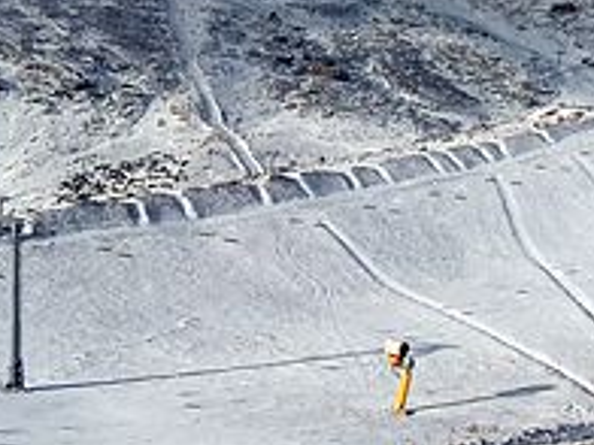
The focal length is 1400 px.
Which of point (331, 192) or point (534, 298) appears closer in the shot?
point (534, 298)

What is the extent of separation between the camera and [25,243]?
46.4 meters

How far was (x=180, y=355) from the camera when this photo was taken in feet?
125

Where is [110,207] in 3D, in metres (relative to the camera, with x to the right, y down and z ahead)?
(-6.42, -0.55, 51.43)

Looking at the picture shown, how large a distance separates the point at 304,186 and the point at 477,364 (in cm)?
2257

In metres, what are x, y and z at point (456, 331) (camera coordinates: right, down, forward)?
(4.51, 3.11, 39.91)

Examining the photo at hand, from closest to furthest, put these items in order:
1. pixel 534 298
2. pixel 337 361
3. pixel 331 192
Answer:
pixel 337 361
pixel 534 298
pixel 331 192

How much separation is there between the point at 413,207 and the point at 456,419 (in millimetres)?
24976

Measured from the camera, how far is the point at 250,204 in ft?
179

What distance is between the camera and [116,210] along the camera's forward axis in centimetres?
5136

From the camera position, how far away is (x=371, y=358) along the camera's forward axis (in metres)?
37.4

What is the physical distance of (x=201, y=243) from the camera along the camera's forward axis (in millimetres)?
48181

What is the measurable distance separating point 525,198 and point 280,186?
423 inches

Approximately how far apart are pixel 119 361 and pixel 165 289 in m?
6.48

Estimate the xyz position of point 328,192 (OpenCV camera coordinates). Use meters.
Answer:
(1.34, -1.24, 58.01)

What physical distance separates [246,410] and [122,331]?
8673 millimetres

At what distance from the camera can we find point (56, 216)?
161 feet

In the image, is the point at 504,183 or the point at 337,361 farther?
the point at 504,183

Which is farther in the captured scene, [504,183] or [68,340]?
[504,183]

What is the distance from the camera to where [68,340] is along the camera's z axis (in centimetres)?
3891

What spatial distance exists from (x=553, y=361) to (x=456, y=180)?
2639 centimetres

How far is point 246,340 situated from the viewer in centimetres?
3954

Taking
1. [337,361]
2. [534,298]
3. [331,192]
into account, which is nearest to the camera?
[337,361]
